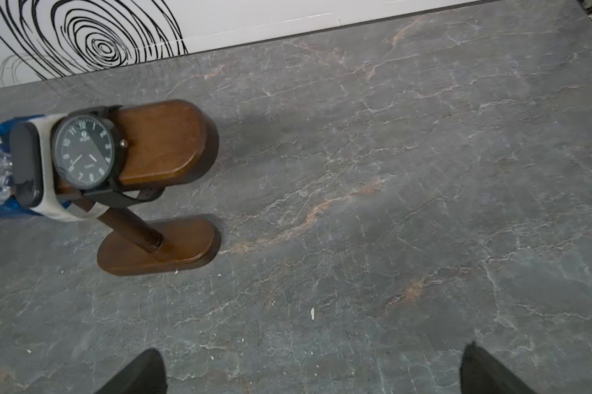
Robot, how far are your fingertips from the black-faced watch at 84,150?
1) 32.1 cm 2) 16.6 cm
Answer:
2
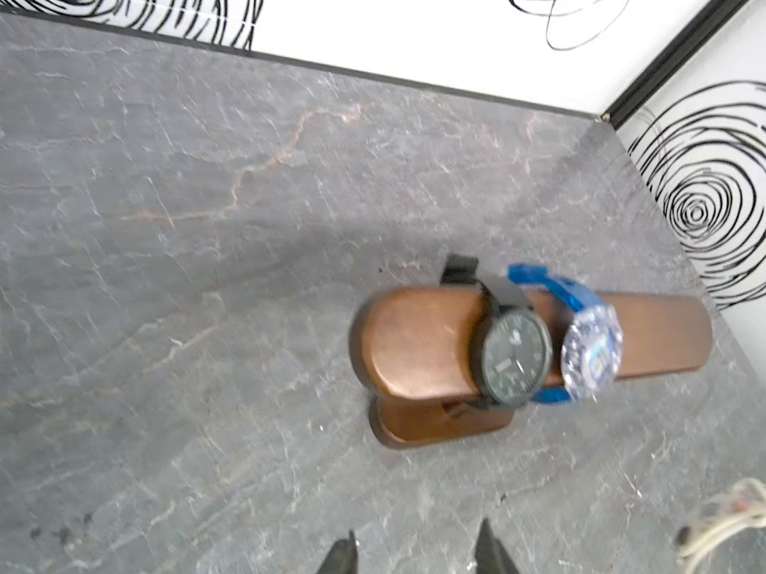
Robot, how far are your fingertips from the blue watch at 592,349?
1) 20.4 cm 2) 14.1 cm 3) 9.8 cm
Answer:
2
